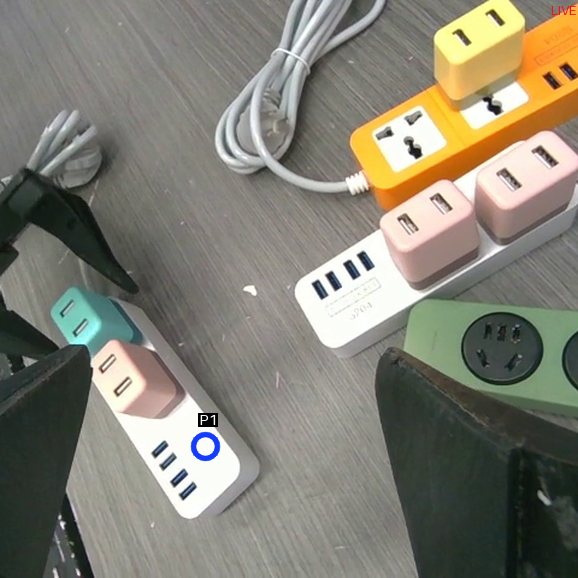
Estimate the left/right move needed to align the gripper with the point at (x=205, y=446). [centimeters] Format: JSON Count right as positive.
{"right_cm": -1.7}

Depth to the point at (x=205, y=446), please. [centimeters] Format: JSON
{"result_cm": 30.7}

